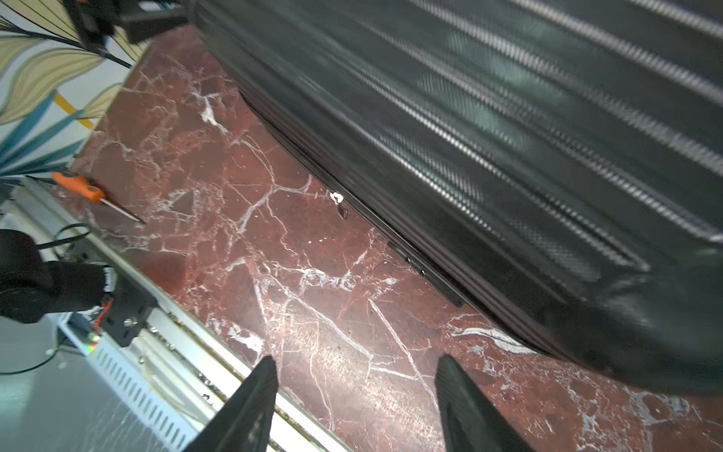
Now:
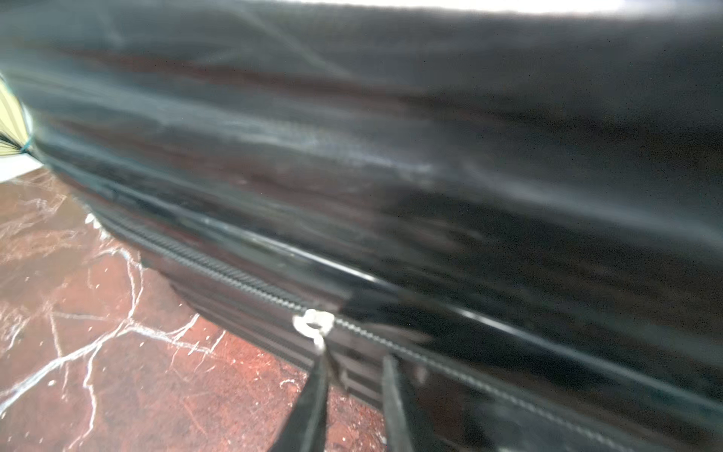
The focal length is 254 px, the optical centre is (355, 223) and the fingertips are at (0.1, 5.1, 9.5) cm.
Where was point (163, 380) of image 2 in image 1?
[308, 211]
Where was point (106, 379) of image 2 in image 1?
[280, 213]
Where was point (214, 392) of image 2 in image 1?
[334, 214]
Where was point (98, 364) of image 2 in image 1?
[272, 207]
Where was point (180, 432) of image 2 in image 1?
[326, 230]
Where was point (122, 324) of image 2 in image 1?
[272, 187]
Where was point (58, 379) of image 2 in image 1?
[258, 214]
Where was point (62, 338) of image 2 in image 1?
[246, 196]
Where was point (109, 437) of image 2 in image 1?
[296, 234]
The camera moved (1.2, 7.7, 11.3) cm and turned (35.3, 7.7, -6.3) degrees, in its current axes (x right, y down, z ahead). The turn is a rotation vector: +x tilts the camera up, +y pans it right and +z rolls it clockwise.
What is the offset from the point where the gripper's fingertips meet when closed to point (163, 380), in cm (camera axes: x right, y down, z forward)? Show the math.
Match in image 1: (308, 211)
Lens distortion: small
Without the rotation = (308, 211) rotated by (-35.3, -7.7, 6.3) degrees = (250, 379)
Parallax in x = 250 - 163 = 87 px
Pixels from centre = 250 - 355 = -105 px
Depth = (focal length * move right - pixels from centre * move ahead) / parallax = (254 * 1.2 - (-105) * 11.3) / 87 = (304.8 - (-1186.5)) / 87 = 1491.3 / 87 = 17.1 cm
Right of the camera ≈ -13.0 cm
Down from the camera ≈ 9.9 cm
Offset = (right, down, depth) - fingertips = (-13.0, 9.9, 17.1) - (0.1, 5.1, 9.5) = (-13.1, 4.8, 7.6) cm
Would the fingertips close on that exact spot? no
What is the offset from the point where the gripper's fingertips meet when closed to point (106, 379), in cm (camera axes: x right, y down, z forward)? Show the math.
Match in image 1: (280, 213)
Lens distortion: small
Without the rotation = (280, 213) rotated by (-35.3, -7.7, 6.3) degrees = (214, 379)
Parallax in x = 214 - 106 = 108 px
Pixels from centre = 214 - 355 = -141 px
Depth = (focal length * move right - pixels from centre * move ahead) / parallax = (254 * 1.2 - (-141) * 11.3) / 108 = (304.8 - (-1593.3)) / 108 = 1898.1 / 108 = 17.6 cm
Right of the camera ≈ -17.4 cm
Down from the camera ≈ 10.1 cm
Offset = (right, down, depth) - fingertips = (-17.4, 10.1, 17.6) - (0.1, 5.1, 9.5) = (-17.5, 5.0, 8.1) cm
Would the fingertips close on that exact spot? no
